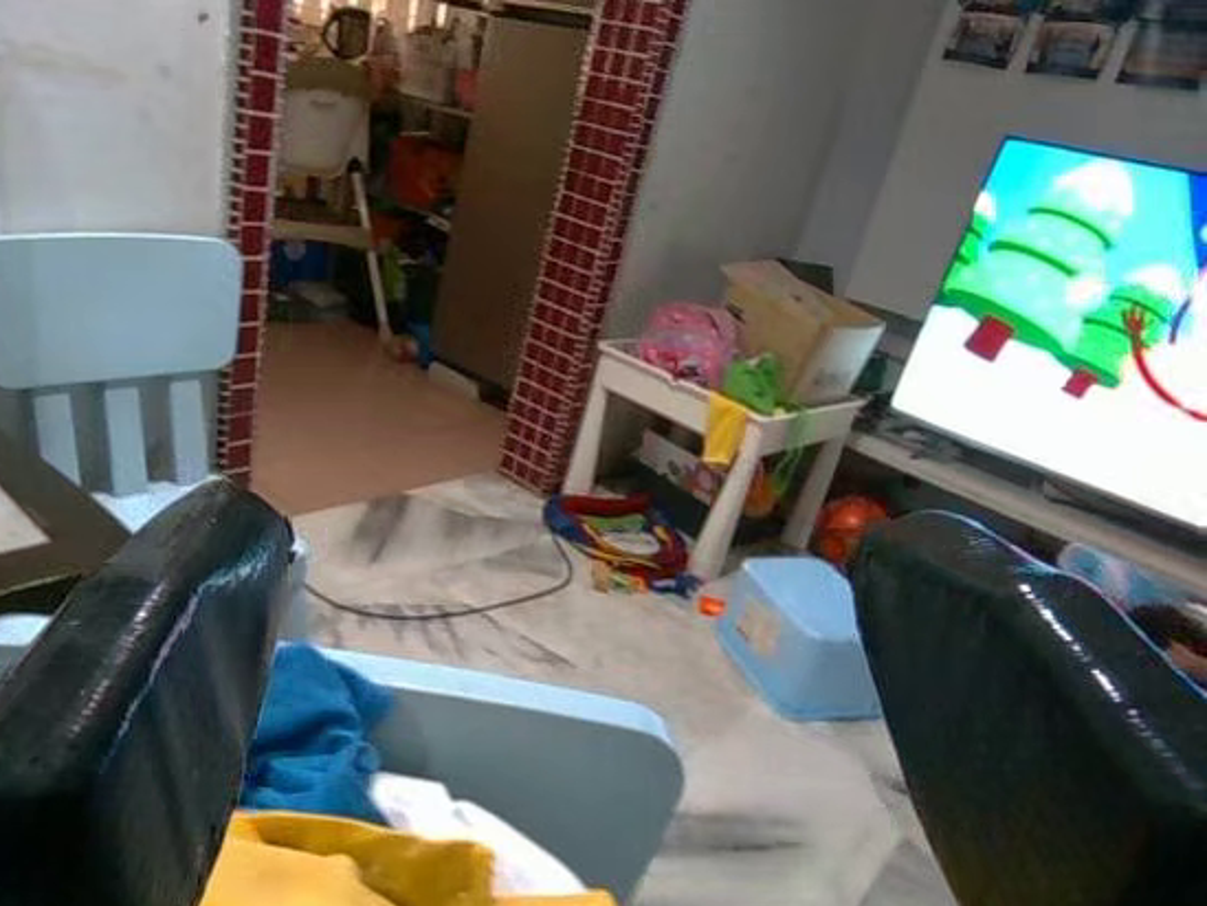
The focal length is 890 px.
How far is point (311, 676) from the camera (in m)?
0.403
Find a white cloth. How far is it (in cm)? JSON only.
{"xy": [418, 808], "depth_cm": 38.2}
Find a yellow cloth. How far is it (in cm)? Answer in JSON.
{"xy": [726, 427], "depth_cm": 180.8}
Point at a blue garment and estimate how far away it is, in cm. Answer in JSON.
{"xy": [315, 759], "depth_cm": 38.6}
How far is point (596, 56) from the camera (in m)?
1.798
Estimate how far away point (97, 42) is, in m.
1.062
